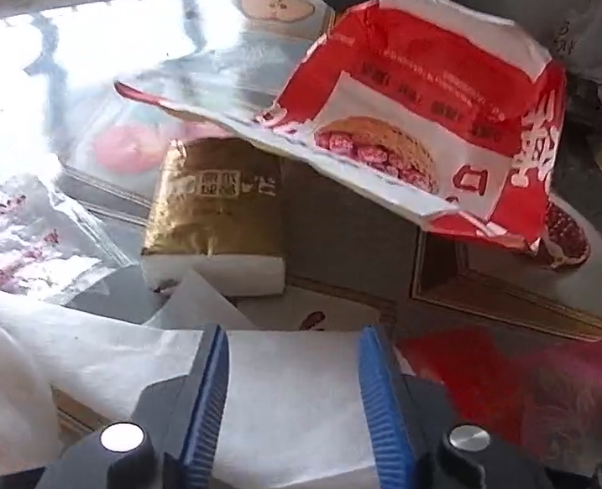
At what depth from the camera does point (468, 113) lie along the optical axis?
0.815ft

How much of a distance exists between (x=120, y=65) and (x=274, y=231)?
0.21 m

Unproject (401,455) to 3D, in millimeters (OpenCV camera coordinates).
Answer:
(16, 34, 77)

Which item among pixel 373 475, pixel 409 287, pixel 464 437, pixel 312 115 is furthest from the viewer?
pixel 312 115

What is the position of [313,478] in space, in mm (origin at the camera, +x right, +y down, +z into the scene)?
(4, 64, 132)

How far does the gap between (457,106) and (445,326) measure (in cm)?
11.7

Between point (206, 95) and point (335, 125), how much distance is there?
0.08m

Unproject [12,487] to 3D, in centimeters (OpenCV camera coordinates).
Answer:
(-4.7, 4.1, 6.9)

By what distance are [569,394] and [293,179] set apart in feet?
0.54

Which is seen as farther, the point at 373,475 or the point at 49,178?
the point at 49,178

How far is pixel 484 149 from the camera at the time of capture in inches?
9.81

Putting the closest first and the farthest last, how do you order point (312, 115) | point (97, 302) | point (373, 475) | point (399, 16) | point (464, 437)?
point (464, 437) < point (373, 475) < point (97, 302) < point (399, 16) < point (312, 115)

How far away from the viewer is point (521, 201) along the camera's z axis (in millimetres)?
239

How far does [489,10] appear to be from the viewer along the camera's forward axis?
1.20 m

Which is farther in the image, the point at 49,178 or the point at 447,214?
the point at 49,178

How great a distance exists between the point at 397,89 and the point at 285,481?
21.4cm

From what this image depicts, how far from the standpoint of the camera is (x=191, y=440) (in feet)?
0.27

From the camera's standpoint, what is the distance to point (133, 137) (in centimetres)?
27.3

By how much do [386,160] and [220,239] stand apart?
0.12m

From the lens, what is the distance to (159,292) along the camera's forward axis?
0.659 ft

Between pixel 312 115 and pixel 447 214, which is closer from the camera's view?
pixel 447 214

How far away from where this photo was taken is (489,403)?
0.516ft

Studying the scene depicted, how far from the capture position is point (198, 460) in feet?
0.26
